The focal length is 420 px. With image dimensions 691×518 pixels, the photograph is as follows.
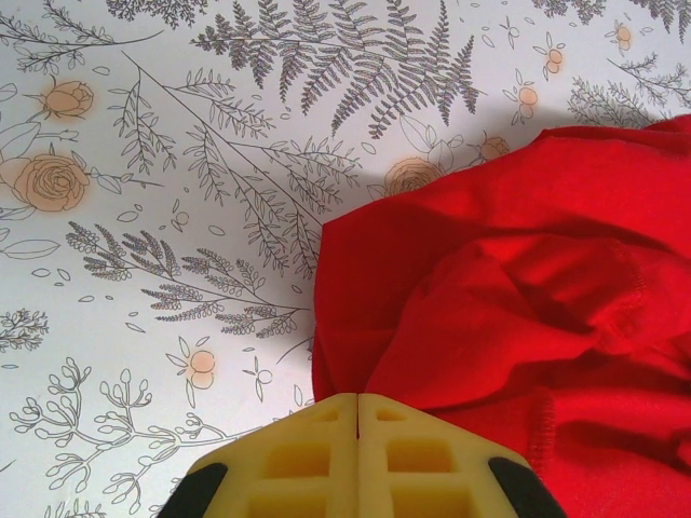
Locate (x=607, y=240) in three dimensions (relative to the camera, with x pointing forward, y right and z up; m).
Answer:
(0.191, 0.118, 0.009)

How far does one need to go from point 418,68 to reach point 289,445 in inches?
8.83

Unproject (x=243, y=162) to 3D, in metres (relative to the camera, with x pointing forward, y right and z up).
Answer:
(0.208, -0.052, 0.048)

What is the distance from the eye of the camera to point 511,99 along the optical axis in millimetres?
252

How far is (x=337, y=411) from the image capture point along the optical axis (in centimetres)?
8.2

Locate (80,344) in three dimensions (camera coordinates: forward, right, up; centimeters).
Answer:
(18.1, -11.7, -3.7)

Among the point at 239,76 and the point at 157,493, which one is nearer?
the point at 157,493

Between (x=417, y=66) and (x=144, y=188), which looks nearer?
(x=144, y=188)

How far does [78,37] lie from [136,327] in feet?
0.454

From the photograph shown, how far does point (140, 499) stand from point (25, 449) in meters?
0.051

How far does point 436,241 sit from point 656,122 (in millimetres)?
201

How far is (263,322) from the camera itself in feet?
0.662

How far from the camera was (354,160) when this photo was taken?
22.3 cm

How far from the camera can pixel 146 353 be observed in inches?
7.38

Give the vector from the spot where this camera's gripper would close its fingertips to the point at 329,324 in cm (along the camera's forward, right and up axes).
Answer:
(9.2, -1.0, 0.6)

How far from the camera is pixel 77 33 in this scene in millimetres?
195

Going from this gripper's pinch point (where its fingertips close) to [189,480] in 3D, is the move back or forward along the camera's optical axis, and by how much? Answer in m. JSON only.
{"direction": "back", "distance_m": 0.034}

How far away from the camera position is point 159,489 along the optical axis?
0.600ft

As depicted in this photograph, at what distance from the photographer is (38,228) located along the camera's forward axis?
182 millimetres

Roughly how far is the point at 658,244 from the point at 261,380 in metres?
0.203

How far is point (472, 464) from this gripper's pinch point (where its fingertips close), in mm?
36

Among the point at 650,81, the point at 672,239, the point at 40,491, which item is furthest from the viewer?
the point at 650,81

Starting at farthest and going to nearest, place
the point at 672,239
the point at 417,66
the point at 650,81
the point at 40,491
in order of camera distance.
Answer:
1. the point at 650,81
2. the point at 417,66
3. the point at 672,239
4. the point at 40,491

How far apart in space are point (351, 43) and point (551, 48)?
0.435 ft

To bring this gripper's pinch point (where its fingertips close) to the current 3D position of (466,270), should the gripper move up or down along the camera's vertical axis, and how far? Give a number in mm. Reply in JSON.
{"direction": "up", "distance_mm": 30}

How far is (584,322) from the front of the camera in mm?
180

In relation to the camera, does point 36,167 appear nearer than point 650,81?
Yes
